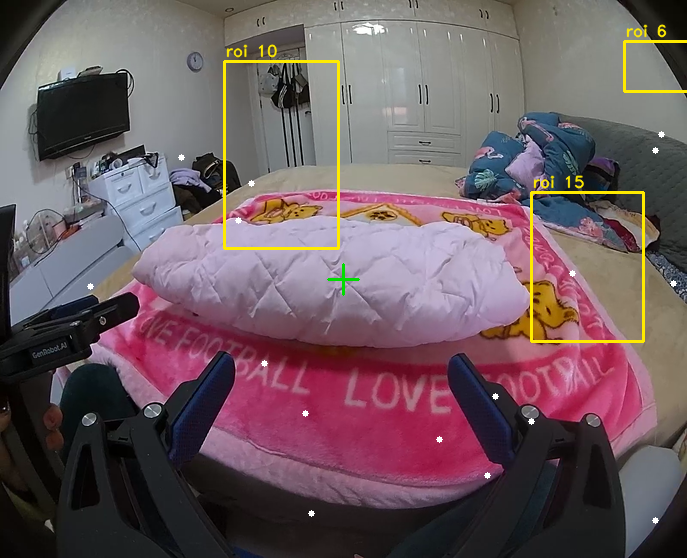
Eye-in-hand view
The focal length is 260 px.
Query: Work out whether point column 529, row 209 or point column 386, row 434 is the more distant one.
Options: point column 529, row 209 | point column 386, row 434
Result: point column 529, row 209
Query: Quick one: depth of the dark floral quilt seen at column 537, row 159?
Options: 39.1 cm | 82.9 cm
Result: 82.9 cm
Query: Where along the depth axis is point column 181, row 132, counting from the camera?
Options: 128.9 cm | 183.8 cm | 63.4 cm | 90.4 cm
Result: 183.8 cm
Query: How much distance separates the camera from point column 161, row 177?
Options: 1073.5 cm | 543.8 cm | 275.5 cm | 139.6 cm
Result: 139.6 cm
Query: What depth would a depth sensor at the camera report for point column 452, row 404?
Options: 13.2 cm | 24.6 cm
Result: 24.6 cm
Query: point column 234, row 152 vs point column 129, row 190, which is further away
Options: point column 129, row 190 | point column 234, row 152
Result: point column 234, row 152
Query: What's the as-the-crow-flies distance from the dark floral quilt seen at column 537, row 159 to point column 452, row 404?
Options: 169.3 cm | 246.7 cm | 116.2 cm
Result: 116.2 cm
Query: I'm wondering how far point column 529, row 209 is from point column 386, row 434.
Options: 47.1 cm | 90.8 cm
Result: 90.8 cm
